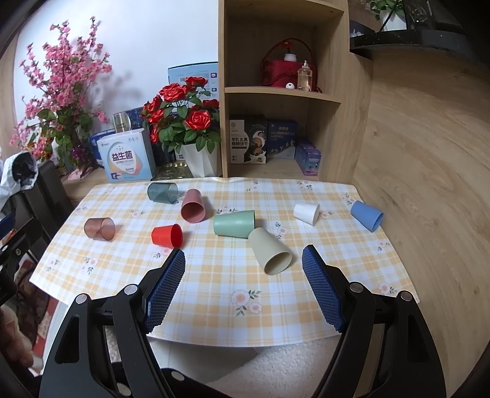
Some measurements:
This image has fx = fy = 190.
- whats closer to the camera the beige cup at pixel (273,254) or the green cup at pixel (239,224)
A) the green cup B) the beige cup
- B
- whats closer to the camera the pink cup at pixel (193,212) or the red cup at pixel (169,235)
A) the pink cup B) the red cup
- B
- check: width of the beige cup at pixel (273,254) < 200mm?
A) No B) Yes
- B
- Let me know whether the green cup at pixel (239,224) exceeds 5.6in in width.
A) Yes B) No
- B
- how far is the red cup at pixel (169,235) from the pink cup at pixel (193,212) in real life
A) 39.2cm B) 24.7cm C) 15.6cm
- C
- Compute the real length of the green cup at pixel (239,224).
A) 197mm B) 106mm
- B
